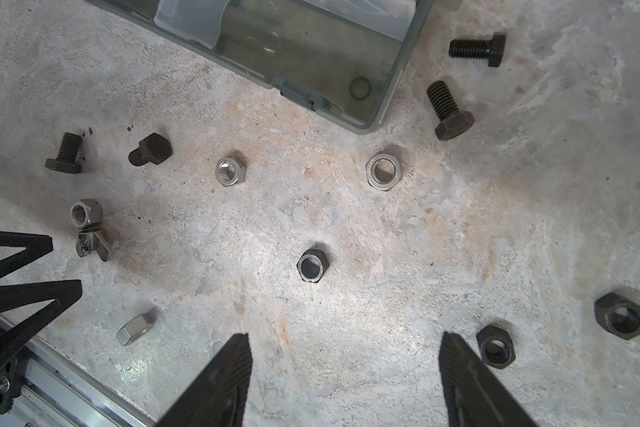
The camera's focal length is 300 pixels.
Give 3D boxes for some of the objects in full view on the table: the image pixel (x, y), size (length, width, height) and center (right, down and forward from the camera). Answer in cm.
black hex bolt: [493, 49]; [3.1, 1.8, 1.8]; [9.9, -9.7, 17.6] cm
black hex bolt: [453, 122]; [3.5, 2.2, 2.3]; [8.2, -6.5, 18.5] cm
black hex bolt: [155, 148]; [3.5, 2.2, 2.2]; [-14.4, -4.9, 26.5] cm

